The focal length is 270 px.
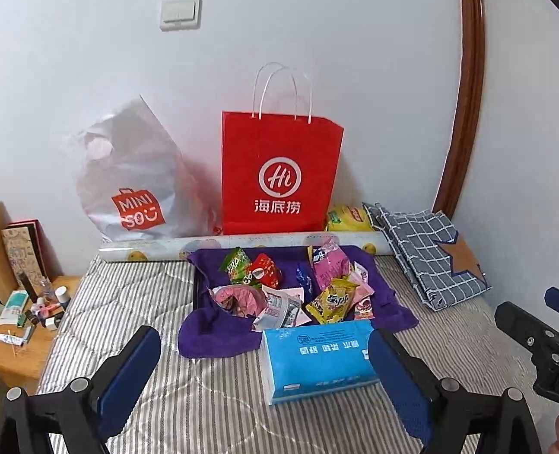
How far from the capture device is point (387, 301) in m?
0.414

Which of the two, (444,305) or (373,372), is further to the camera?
(444,305)

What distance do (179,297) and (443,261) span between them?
58.6cm

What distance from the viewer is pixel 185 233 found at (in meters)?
0.508

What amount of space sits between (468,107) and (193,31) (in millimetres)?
763

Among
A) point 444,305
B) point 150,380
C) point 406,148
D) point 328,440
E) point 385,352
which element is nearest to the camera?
point 385,352

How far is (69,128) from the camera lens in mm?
465

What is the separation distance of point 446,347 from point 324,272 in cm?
26.9

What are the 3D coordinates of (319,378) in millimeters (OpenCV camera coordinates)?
(47, 167, 260)

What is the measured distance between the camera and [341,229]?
608 mm

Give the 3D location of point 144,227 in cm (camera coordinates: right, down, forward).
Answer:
(-26.1, -0.5, 46.9)

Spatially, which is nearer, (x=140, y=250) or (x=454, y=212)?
(x=140, y=250)

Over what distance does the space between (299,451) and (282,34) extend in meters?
0.735

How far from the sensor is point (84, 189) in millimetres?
401

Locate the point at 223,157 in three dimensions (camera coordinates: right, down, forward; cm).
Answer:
(-10.4, -13.2, 48.1)

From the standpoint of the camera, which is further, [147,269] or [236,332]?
[147,269]

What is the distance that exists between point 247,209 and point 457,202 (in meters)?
0.667

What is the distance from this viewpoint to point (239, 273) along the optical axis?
43.4 cm

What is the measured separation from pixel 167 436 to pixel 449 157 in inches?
37.27

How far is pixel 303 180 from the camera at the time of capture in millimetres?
528

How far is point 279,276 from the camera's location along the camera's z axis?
18.05 inches

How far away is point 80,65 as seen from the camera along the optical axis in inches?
15.77

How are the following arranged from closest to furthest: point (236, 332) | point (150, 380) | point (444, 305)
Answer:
point (150, 380) < point (236, 332) < point (444, 305)
